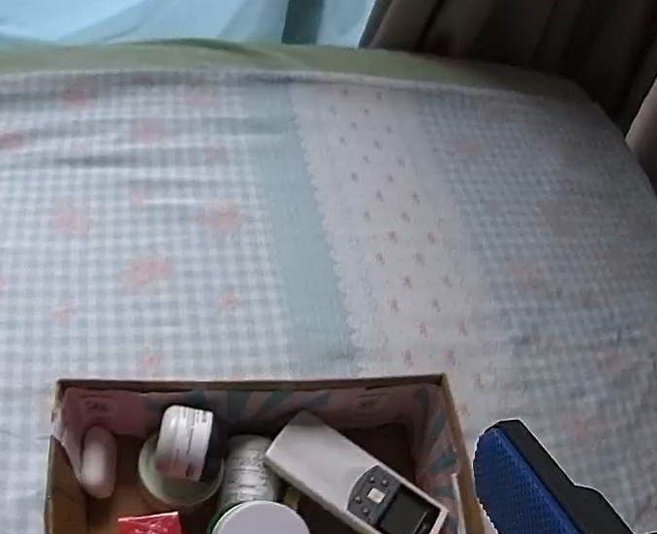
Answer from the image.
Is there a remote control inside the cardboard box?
Yes, there is.

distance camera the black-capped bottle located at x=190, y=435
I'd estimate 0.417 m.

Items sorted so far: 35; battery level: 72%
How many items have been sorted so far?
35 items

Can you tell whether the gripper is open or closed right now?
No, only a blue and black part shows at the lower right edge, so I can't tell if the gripper is open or closed.

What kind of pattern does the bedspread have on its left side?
It has a pale grey-blue and white checked pattern with faded pink flowers.

